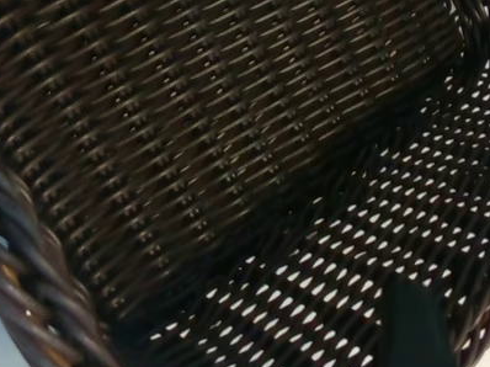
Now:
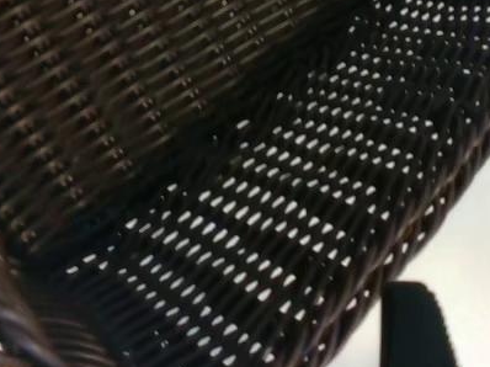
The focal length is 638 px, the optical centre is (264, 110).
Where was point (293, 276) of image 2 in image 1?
[371, 357]
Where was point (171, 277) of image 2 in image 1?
[250, 350]
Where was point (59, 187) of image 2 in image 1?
[148, 256]
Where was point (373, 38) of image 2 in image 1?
[445, 120]
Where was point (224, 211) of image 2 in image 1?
[301, 286]
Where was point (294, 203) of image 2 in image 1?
[370, 283]
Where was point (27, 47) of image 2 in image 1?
[127, 123]
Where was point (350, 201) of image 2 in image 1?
[426, 283]
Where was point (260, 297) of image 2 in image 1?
out of view
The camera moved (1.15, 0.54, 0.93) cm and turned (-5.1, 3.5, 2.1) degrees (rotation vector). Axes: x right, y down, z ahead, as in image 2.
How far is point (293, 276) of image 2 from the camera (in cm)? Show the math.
Match in image 1: (371, 357)
Lens distortion: small
Corrected for the turn = (371, 357) rotated by (5.1, -3.5, -2.1) degrees = (336, 289)
Parallax in x = 336 - 293 = 43 px
Pixels from centre = 336 - 264 = 72 px
Depth = (focal length × move right - pixels from centre × move ahead) / parallax = (638 × 1.15 - 72 × 0.93) / 43 = (733.7 - 66.96) / 43 = 666.74 / 43 = 15.5 cm
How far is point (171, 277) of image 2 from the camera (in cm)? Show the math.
Match in image 1: (250, 350)
Lens distortion: small
Corrected for the turn = (250, 350) rotated by (5.1, -3.5, -2.1) degrees = (219, 289)
Parallax in x = 219 - 171 = 48 px
Pixels from centre = 219 - 264 = -45 px
Depth = (focal length × move right - pixels from centre × move ahead) / parallax = (638 × 1.15 - (-45) × 0.93) / 48 = (733.7 - (-41.85)) / 48 = 775.55 / 48 = 16.2 cm
